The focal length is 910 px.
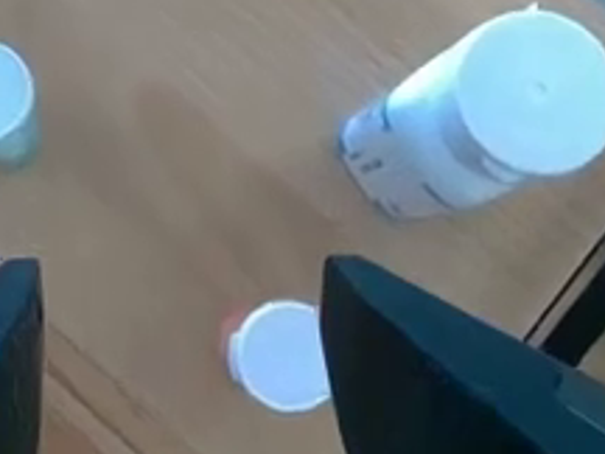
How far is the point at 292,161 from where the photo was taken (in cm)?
29.7

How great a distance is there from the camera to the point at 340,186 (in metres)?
0.30

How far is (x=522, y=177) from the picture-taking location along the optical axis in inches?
8.99

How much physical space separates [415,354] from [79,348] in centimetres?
20.9

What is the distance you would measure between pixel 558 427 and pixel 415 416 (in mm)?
17

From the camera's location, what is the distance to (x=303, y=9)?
301mm

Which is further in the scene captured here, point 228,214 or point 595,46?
point 228,214

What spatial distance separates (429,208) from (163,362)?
9.2 centimetres

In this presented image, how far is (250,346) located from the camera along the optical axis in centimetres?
22.8

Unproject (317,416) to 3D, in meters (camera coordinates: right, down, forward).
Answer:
(0.003, 0.057, 0.291)

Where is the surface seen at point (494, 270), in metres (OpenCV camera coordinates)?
(0.058, 0.013, 0.308)

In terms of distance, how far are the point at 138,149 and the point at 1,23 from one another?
6.1cm

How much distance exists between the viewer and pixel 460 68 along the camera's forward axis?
22.0cm

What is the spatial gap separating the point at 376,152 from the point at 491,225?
0.06m

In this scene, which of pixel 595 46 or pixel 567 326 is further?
pixel 567 326

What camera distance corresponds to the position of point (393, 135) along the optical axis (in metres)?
0.25

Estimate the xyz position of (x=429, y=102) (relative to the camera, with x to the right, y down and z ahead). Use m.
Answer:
(0.030, -0.031, 0.231)

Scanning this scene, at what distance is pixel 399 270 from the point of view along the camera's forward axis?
11.87 inches

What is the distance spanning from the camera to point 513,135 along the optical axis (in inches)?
8.70

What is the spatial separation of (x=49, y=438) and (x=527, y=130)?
0.928 feet
